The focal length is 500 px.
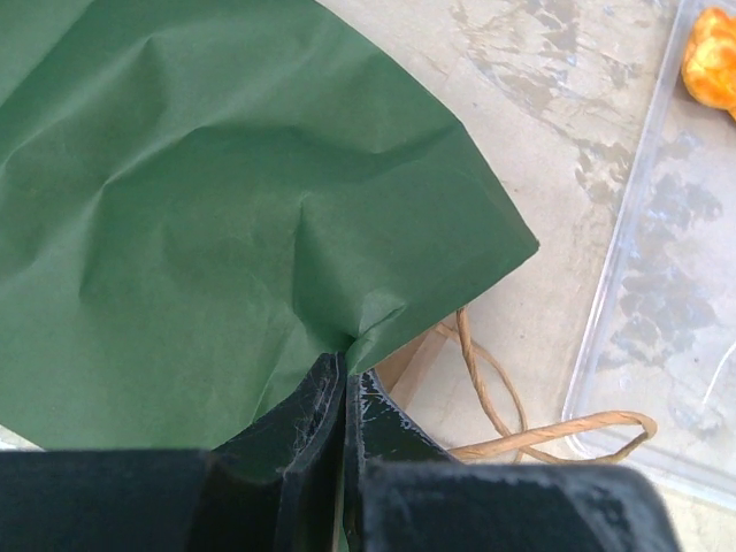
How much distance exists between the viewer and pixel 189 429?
263mm

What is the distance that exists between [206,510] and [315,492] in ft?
0.140

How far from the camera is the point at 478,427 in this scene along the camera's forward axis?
0.331 meters

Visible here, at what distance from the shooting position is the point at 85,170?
0.270m

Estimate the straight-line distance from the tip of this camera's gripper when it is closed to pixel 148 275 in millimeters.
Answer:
168

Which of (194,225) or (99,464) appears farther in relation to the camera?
(194,225)

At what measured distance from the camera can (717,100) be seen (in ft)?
1.177

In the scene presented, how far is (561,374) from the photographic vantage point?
34.5cm

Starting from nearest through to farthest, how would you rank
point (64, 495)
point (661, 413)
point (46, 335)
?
point (64, 495)
point (46, 335)
point (661, 413)

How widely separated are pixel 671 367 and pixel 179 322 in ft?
1.117

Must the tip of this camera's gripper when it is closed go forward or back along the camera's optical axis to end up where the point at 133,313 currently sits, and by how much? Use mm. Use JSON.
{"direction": "forward", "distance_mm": 120}

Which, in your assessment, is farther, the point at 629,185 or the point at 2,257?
the point at 629,185

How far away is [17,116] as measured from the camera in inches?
10.60

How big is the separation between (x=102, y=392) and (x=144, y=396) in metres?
0.023

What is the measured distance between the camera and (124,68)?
271mm

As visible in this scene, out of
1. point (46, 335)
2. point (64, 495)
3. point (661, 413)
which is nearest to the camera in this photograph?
point (64, 495)

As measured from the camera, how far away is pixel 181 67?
27.8 centimetres

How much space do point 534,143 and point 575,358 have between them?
0.515ft

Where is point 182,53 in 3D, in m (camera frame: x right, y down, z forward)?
(-0.104, -0.125, 0.277)

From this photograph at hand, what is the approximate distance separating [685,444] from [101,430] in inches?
15.34

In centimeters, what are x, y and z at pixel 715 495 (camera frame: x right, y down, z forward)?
(25.6, 16.1, 35.6)

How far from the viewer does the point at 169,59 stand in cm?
27.6

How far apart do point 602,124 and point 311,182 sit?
23.9 centimetres

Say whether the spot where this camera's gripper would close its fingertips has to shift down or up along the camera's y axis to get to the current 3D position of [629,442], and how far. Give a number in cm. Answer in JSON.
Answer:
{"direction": "down", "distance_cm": 9.3}

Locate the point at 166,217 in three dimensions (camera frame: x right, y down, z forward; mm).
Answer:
(-110, -32, 271)

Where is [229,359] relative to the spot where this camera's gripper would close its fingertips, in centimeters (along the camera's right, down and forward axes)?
(-6.8, 1.9, 11.6)

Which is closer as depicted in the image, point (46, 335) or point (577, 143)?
point (46, 335)
